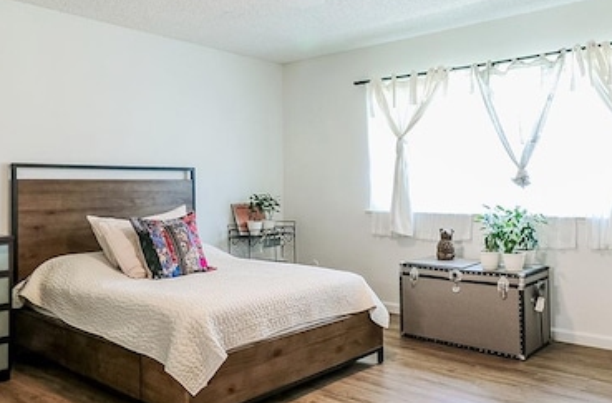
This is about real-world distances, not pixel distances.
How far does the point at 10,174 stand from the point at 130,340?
180 cm

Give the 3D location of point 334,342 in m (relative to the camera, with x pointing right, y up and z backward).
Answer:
(0.17, -0.87, -3.26)

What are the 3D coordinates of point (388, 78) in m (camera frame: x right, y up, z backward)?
(0.76, 1.12, -4.95)

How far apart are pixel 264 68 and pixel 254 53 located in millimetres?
320

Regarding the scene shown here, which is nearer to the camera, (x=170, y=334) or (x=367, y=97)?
(x=170, y=334)

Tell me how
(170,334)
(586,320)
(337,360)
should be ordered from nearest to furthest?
(170,334) → (337,360) → (586,320)

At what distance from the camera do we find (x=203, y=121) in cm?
505

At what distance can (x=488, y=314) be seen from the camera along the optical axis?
149 inches

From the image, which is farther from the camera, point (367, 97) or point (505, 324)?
point (367, 97)

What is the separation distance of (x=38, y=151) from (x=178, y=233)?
4.07 feet

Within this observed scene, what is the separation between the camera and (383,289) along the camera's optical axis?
16.6 feet

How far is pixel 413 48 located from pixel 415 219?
1525 mm

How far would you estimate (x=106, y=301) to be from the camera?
2.96 meters

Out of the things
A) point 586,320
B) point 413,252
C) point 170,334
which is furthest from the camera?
point 413,252

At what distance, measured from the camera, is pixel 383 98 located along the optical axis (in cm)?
493

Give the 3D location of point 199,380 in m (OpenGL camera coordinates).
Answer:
(-0.49, -0.82, -2.43)

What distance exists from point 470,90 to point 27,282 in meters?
3.66

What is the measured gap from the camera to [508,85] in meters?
4.28

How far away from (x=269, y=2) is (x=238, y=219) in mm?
2180

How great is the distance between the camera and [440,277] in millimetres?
4064

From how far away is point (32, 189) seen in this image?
3.85 meters

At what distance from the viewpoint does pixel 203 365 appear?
246cm

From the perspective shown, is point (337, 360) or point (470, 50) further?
point (470, 50)
